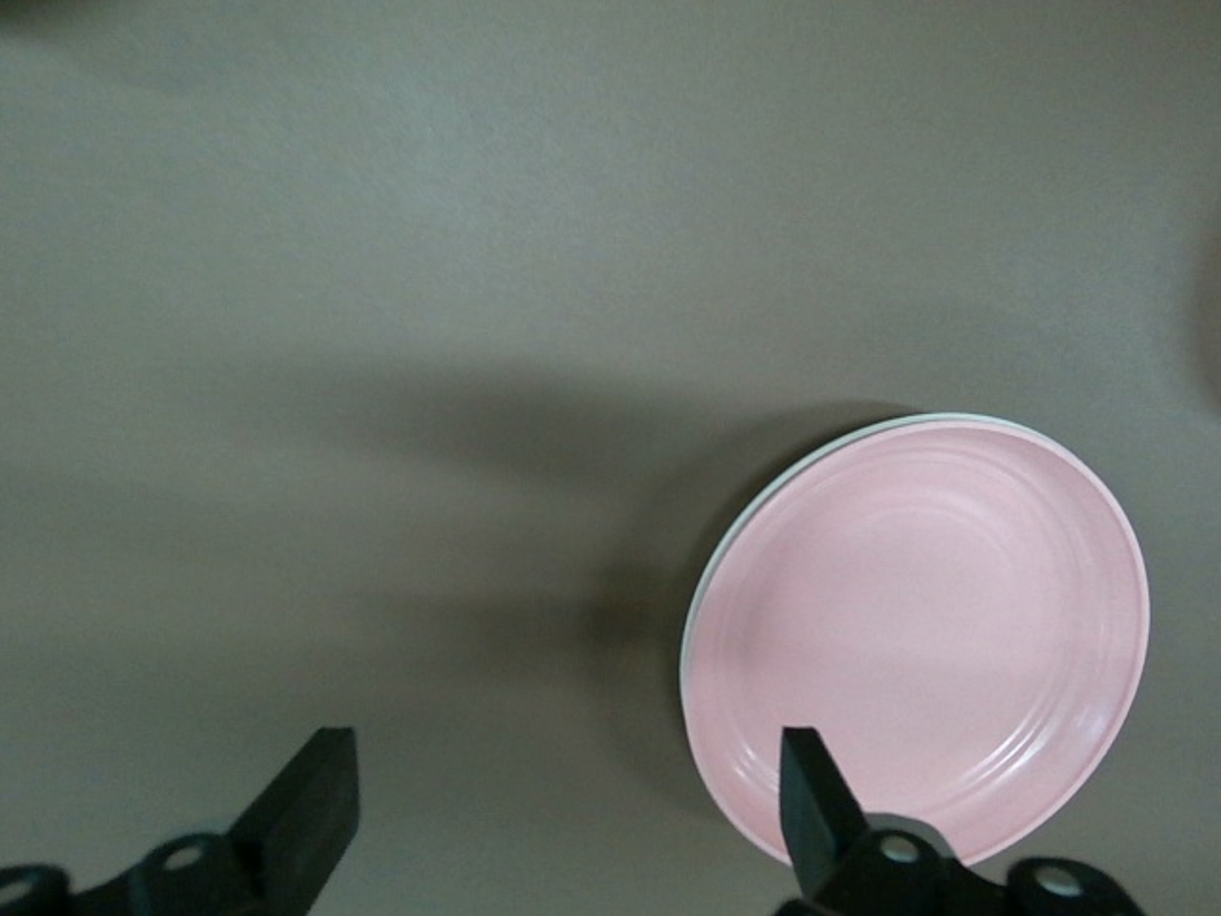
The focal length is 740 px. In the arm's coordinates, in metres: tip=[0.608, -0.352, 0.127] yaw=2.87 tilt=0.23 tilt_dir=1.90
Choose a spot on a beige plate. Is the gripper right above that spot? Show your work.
Beige plate: pixel (710, 571)
Going straight down, the gripper lands at: (546, 532)
Offset right in the picture ≈ 0.062 m
Offset up in the picture ≈ -0.014 m
Picture right, in the arm's axes = (cos(yaw), sin(yaw)) = (cos(2.87), sin(2.87)) = (-0.963, 0.268)
Picture up, in the arm's axes = (-sin(yaw), cos(yaw)) = (-0.268, -0.963)
Move = offset right * picture right + offset up * picture up = 0.062 * (-0.963, 0.268) + (-0.014) * (-0.268, -0.963) = (-0.056, 0.030) m
Target = tip + move = (0.608, -0.352) + (-0.056, 0.030) = (0.552, -0.322) m
Length of the move = sqrt((-0.056)^2 + 0.030^2) = 0.064 m
Lined up (within 0.02 m)? 0.064 >= 0.02, so no
